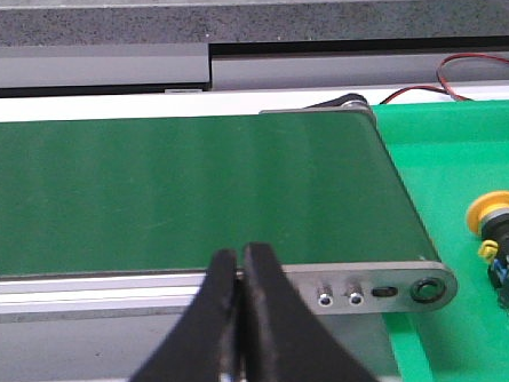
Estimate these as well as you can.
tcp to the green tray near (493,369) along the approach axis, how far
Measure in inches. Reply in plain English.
In the gripper's forward direction, the gap from the tips to the green tray near (493,369) measures 4.9 inches.
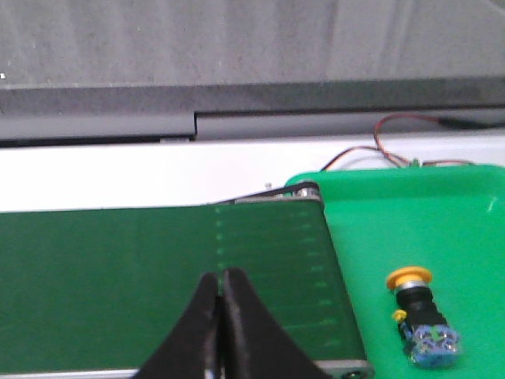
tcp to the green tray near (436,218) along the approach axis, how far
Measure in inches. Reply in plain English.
In the gripper's forward direction, the gap from the tips to the green tray near (436,218) measures 12.5 inches.
